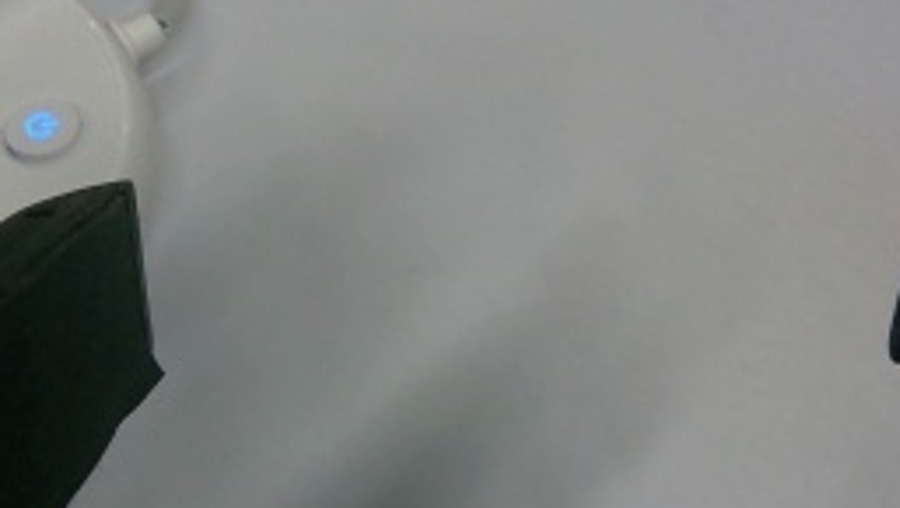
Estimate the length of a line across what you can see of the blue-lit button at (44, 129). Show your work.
True size ≈ 1.5 cm
Edge pixels: (5, 129), (78, 129)
Apparent size = 78 - 5 = 73 px
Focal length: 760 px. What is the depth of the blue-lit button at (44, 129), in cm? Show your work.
Depth = focal length · true size / apparent size = 760 · 1.5 / 73 = 15.6 cm
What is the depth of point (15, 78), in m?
0.17
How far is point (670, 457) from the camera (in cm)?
17.8
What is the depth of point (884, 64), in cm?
26.1
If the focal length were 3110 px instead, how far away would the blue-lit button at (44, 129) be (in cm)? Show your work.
Depth = focal length · true size / apparent size = 3110 · 1.5 / 73 = 63.9 cm
